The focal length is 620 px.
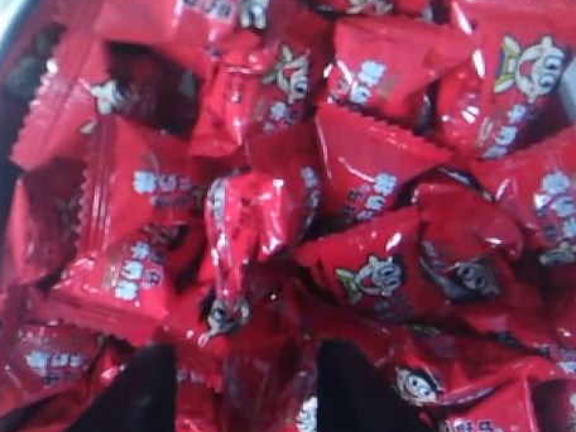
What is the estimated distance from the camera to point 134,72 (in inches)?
4.91

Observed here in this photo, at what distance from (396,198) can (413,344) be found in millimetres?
35

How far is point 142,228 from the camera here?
13.8 cm

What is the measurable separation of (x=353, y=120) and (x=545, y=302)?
2.45 inches

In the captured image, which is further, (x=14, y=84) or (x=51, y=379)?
(x=51, y=379)

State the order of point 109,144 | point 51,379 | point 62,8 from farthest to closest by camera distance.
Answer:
point 51,379
point 109,144
point 62,8

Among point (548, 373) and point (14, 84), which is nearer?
point (14, 84)

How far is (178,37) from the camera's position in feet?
0.34

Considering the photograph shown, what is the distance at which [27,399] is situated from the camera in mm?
140

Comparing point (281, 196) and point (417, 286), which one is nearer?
point (281, 196)

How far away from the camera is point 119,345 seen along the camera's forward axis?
0.15 metres

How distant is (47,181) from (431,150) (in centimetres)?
8.1

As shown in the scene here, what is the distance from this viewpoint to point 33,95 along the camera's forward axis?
4.76 inches

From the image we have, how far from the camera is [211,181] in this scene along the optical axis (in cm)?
13.3

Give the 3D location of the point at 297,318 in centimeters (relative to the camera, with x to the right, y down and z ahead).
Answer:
(0.2, 2.2, 13.1)

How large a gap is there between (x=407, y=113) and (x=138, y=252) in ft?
0.21

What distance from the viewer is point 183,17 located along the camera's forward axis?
0.10 metres

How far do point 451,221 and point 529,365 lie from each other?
0.04 meters

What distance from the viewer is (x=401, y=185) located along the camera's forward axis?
5.35 inches

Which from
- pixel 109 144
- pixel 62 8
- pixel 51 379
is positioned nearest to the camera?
pixel 62 8

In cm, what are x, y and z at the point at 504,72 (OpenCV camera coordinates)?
(4.3, -2.9, 12.8)

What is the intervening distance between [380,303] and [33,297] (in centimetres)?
7.8

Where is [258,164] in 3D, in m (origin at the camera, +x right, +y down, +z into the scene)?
(-0.006, -0.010, 0.121)
